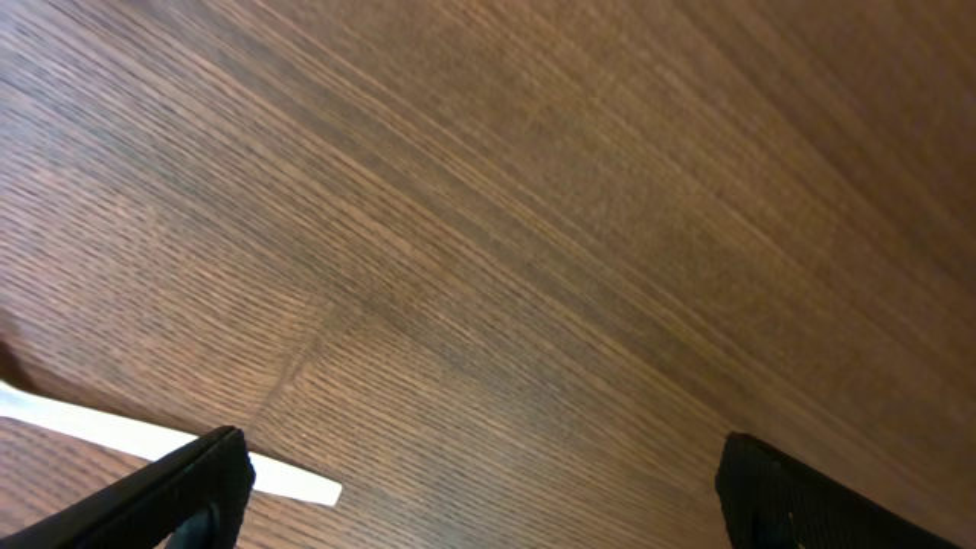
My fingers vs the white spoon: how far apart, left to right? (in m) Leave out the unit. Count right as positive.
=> -0.106
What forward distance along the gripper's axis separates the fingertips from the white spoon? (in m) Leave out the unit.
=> 0.046
